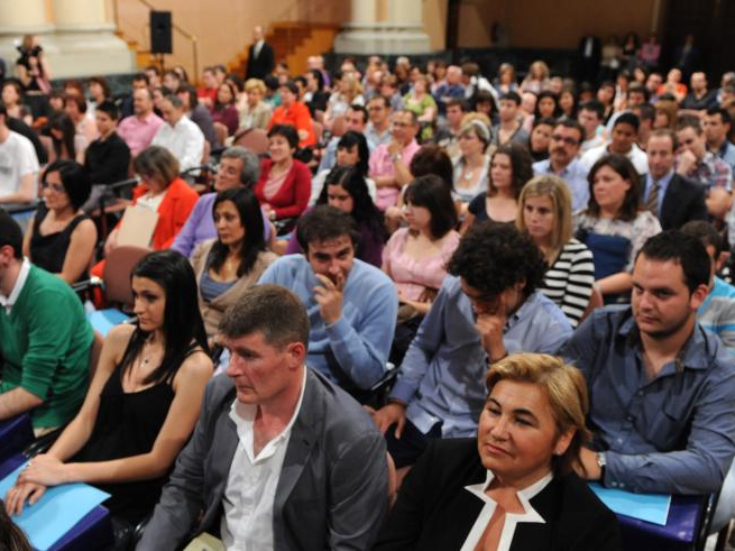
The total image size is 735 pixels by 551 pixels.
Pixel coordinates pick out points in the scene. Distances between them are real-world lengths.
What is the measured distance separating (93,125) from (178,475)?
593 centimetres

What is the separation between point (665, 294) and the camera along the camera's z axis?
220cm

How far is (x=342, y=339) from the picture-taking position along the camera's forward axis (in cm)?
259

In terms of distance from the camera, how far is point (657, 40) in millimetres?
16653

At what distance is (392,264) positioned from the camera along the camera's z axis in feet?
12.3

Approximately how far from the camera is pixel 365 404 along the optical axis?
286 centimetres

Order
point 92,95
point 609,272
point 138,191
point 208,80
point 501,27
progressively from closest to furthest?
point 609,272 → point 138,191 → point 92,95 → point 208,80 → point 501,27

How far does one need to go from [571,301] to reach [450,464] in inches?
61.2

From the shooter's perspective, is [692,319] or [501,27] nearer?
[692,319]

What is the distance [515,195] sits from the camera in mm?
4275

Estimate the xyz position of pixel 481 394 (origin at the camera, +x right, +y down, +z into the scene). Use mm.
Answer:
(365, 381, 2600)

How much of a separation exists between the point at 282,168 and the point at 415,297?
205 centimetres

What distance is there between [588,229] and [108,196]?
3286 mm

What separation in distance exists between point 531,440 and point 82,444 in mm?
1439

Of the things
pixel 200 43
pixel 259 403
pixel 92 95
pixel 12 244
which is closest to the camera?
pixel 259 403

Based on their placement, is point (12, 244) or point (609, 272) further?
point (609, 272)

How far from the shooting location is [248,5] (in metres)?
15.7

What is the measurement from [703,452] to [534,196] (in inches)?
57.9

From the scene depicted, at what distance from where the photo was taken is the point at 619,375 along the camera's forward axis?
230 centimetres

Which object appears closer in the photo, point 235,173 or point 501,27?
point 235,173

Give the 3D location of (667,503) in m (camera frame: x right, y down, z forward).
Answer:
(0.74, 0.56, 2.03)

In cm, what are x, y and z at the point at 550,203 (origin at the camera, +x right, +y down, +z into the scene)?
(74, -29, 332)

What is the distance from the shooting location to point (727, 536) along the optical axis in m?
2.86
